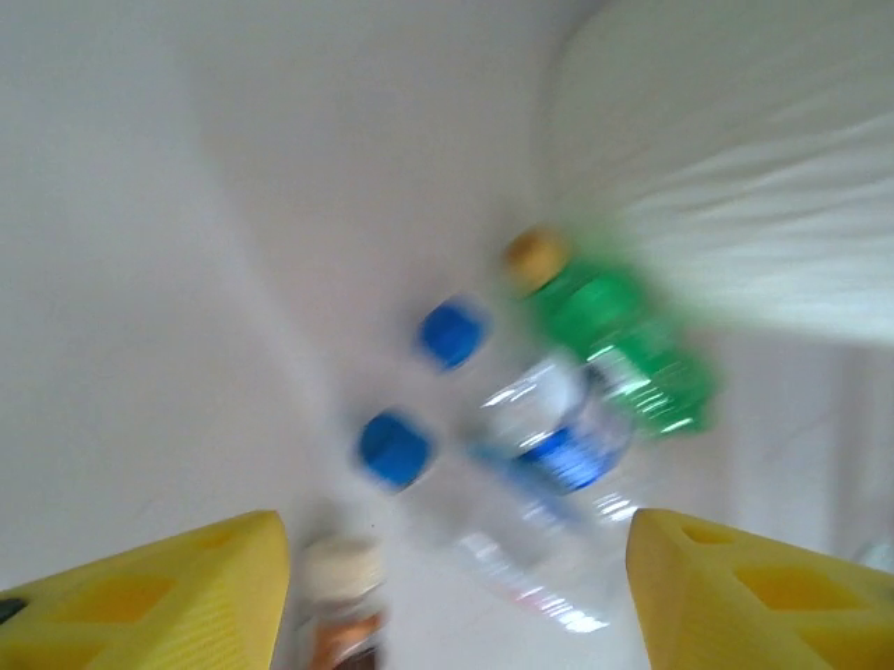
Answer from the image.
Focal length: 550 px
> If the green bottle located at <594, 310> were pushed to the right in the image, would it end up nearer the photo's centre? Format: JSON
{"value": "no"}
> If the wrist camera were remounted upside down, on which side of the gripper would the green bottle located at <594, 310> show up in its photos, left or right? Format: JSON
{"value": "left"}
